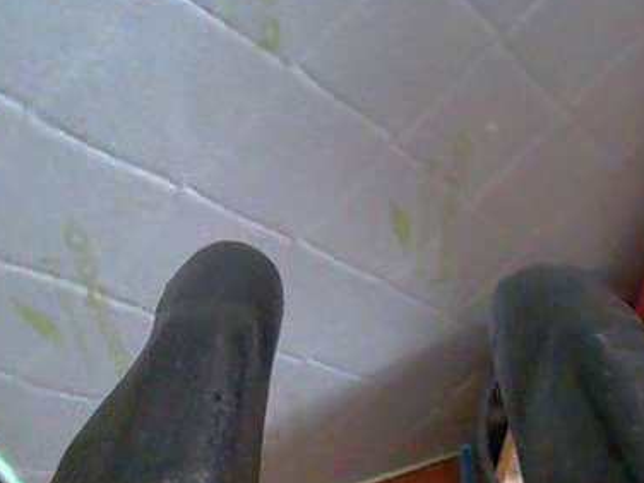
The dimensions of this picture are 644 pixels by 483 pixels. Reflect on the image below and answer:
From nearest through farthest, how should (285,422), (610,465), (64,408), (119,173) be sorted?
(610,465), (119,173), (64,408), (285,422)

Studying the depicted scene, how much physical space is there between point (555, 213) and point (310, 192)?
0.762 feet

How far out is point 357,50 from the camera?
0.447 metres

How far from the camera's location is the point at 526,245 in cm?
61.9

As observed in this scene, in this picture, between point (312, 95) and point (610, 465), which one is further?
point (312, 95)

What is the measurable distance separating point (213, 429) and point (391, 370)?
2.073 feet

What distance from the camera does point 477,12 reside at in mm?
455

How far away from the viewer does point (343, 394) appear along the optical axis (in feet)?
2.241

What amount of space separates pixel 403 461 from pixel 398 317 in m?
0.260

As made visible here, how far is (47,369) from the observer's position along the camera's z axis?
0.542 meters

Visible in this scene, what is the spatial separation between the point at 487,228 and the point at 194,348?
54.1 centimetres

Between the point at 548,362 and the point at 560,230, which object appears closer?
the point at 548,362

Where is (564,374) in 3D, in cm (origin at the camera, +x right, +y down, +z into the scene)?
(2.6, 1.4, 7.5)

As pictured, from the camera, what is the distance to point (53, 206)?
45.4 centimetres

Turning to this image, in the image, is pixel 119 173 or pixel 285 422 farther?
pixel 285 422

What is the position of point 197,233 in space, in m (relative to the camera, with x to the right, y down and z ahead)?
(-0.089, -0.005, 0.502)

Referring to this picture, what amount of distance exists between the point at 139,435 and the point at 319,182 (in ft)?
1.473

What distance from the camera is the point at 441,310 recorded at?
0.639 meters

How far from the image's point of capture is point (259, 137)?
46.6 cm

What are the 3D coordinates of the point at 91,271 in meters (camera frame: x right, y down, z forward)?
(-0.163, 0.022, 0.496)

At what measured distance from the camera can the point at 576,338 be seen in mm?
75

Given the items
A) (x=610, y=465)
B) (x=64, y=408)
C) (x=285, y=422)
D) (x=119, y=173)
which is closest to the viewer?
(x=610, y=465)
